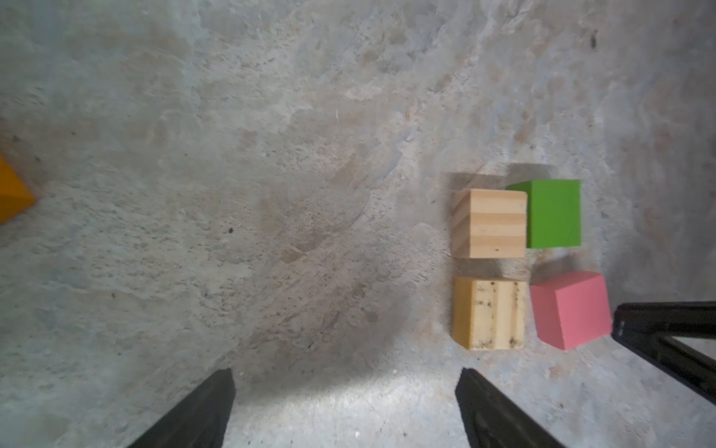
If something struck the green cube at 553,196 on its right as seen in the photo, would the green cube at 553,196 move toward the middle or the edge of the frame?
the middle
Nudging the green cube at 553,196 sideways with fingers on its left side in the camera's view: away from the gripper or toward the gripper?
away from the gripper
